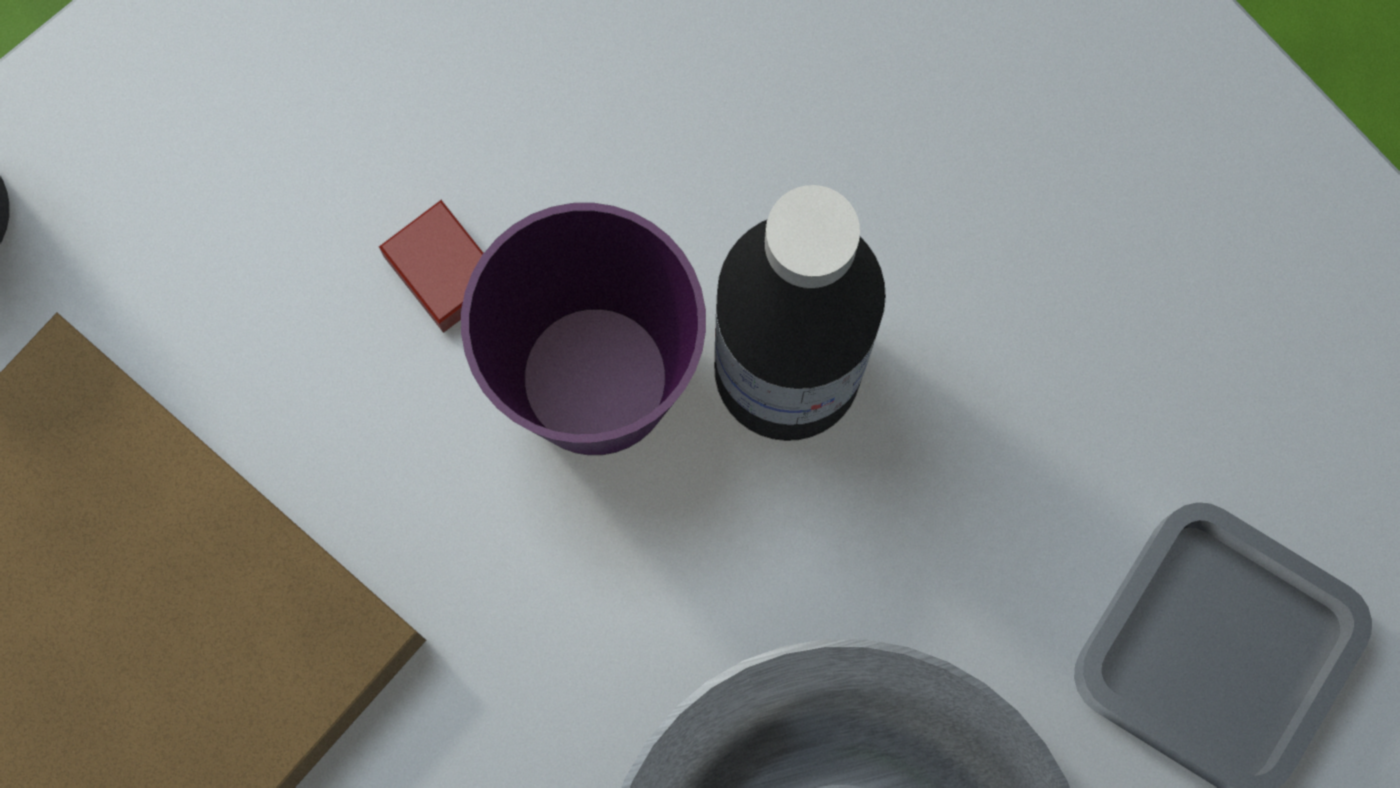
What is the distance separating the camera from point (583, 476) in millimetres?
1054

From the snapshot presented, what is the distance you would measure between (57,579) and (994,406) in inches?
14.85

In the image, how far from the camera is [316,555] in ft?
3.316

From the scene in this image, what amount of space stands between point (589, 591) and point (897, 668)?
12.9 centimetres

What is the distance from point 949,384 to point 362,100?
26.9 cm

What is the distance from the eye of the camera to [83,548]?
1.011 m

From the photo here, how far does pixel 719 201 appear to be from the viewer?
1.075m

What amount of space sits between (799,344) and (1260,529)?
0.828ft

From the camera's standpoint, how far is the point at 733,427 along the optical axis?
3.470 feet

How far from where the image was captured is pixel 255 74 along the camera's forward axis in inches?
42.69

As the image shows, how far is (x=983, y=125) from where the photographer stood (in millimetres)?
1081

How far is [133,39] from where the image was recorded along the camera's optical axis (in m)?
1.087

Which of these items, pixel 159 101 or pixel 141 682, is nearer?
pixel 141 682

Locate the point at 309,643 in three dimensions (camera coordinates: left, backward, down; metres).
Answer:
(0.150, -1.005, 0.096)

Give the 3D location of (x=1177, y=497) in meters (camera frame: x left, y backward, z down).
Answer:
(-0.193, -1.053, 0.042)

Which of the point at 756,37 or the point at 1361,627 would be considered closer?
the point at 1361,627
